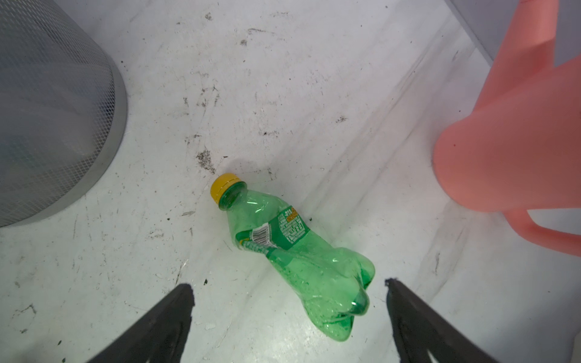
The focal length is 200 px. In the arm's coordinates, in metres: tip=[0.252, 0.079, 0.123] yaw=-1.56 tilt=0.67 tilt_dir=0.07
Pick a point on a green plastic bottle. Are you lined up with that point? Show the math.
Green plastic bottle: pixel (327, 274)
Where the gripper would land if it went straight down: (287, 269)
Gap right in the picture: about 0.027 m
Gap up in the picture: about -0.002 m
Picture right, in the arm's axes = (cos(yaw), sin(yaw)) = (cos(-1.56), sin(-1.56)) = (0.011, -1.000)
Picture up, in the arm's axes = (-sin(yaw), cos(yaw)) = (1.000, 0.011)
Move = gap right * picture right + gap up * picture up = 0.027 * (0.011, -1.000) + (-0.002) * (1.000, 0.011) = (-0.002, -0.027) m
Goal = tip + move = (0.252, 0.079) + (-0.002, -0.027) = (0.250, 0.052) m
Length of the move = sqrt((-0.002)^2 + (-0.027)^2) = 0.027 m
Lined up (within 0.02 m)? 0.027 >= 0.02, so no
